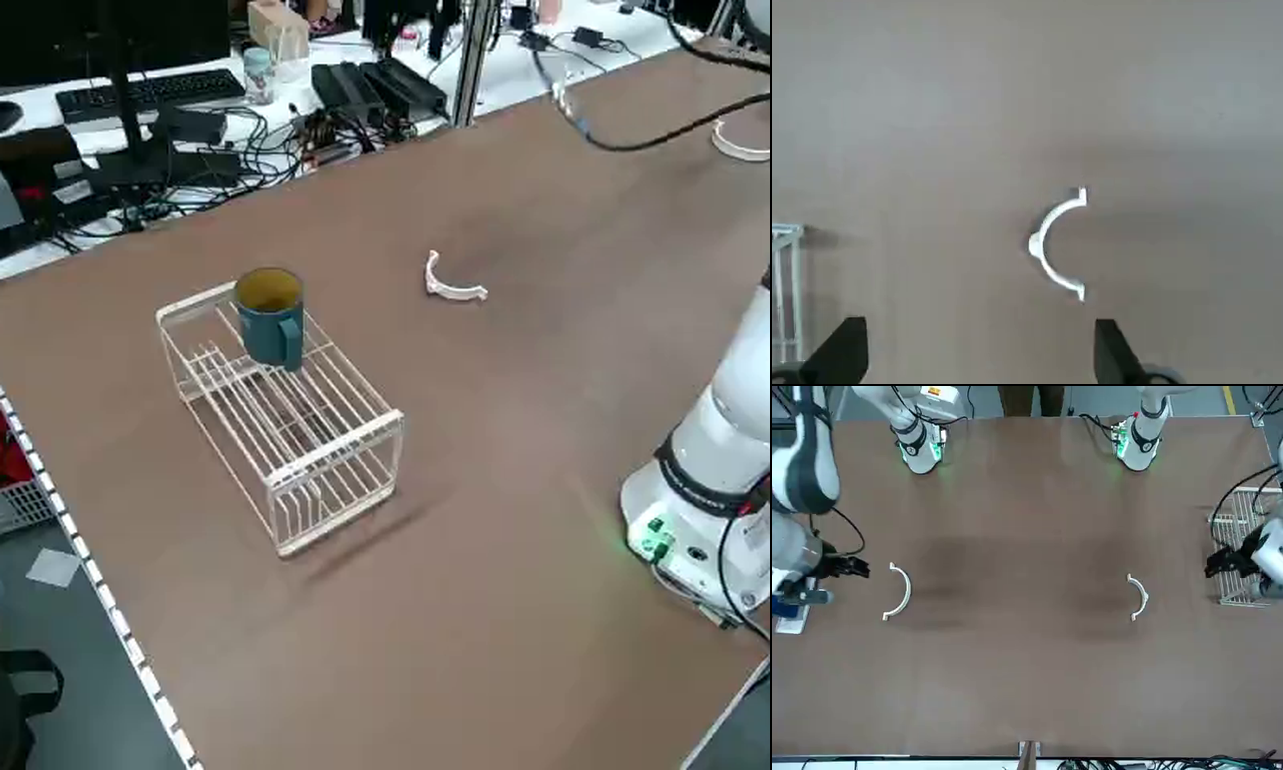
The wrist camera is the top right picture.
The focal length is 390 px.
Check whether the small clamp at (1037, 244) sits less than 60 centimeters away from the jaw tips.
Yes
